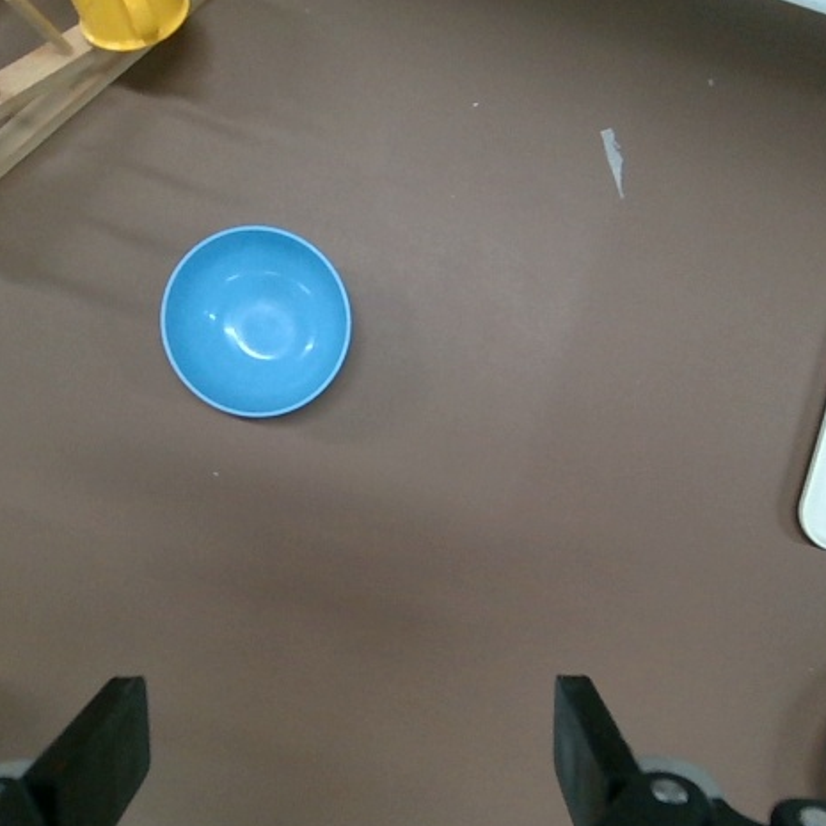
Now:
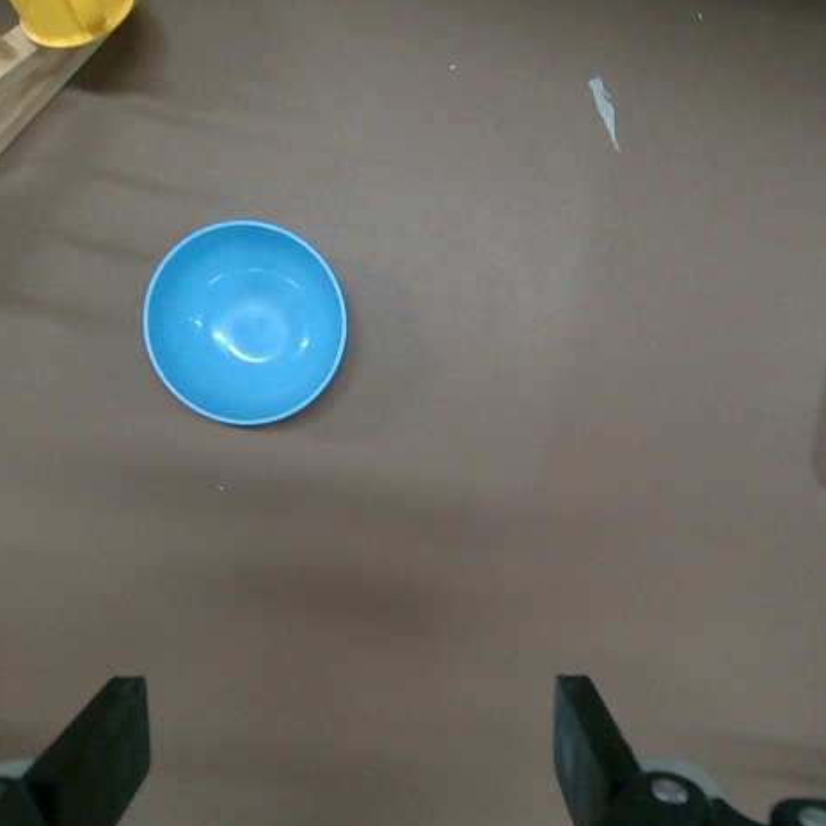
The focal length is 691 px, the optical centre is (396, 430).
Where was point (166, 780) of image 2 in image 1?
hidden
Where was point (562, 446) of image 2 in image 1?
[541, 469]
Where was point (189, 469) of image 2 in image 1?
[187, 453]
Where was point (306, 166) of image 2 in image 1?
[329, 181]
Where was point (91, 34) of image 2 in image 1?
[143, 41]
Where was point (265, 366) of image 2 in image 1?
[270, 364]
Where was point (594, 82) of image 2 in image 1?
[605, 132]
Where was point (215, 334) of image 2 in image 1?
[227, 329]
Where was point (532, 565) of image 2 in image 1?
[501, 578]
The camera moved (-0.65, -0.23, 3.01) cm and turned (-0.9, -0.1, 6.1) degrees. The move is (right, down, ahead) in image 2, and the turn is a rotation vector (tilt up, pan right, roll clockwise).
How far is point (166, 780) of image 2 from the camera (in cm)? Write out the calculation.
Same point in image 1: hidden, so can't triangulate
Depth ≈ 54.5 cm
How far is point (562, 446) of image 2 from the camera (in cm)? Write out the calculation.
Same point in image 1: (541, 469)
Lens distortion: small
With the camera's turn undone = (541, 469) rotated by (0.9, 0.1, -6.1) degrees = (545, 442)
Shift in x = 545 - 562 = -17 px
Pixels from centre = 545 - 396 = 149 px
Depth = (focal length * move right - pixels from centre * move ahead) / shift = (691 * (-0.65) - 149 * 3.01) / (-17) = (-449.15 - 448.49) / (-17) = -897.64 / (-17) = 52.8 cm
